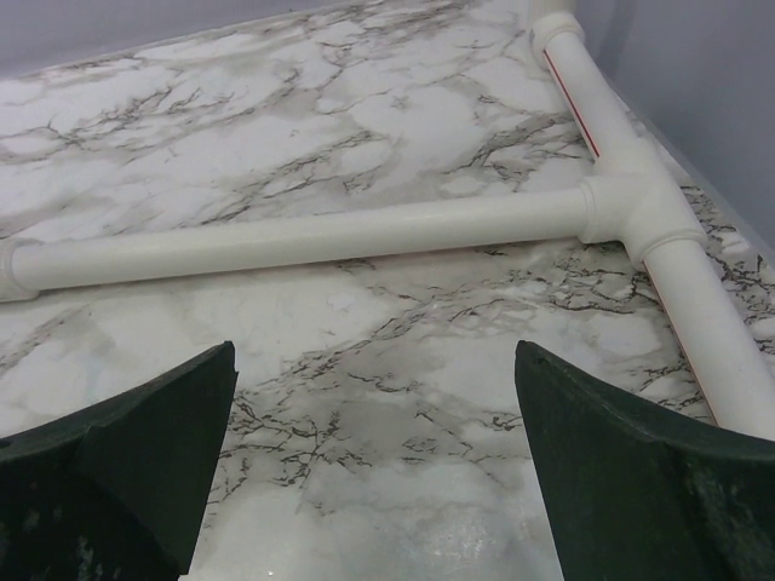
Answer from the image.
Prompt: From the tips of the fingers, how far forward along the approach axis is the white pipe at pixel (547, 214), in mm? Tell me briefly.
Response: 107 mm more.

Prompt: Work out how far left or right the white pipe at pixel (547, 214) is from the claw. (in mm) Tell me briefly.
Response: 87 mm to the right to line up with the white pipe at pixel (547, 214).

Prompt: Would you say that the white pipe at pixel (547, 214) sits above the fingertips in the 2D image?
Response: Yes.

